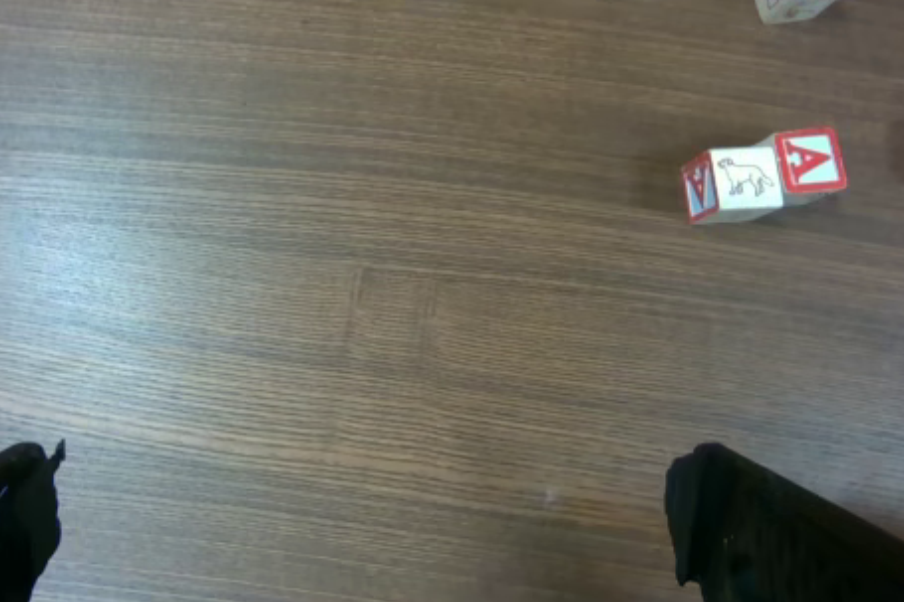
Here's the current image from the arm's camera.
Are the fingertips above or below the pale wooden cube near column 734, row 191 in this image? Below
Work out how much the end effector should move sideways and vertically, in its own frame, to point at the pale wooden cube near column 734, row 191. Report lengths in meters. Right 0.161 meters, down 0.031 meters
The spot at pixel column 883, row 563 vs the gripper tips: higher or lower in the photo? Lower
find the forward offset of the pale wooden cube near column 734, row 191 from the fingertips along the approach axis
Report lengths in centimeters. 20.1 centimeters
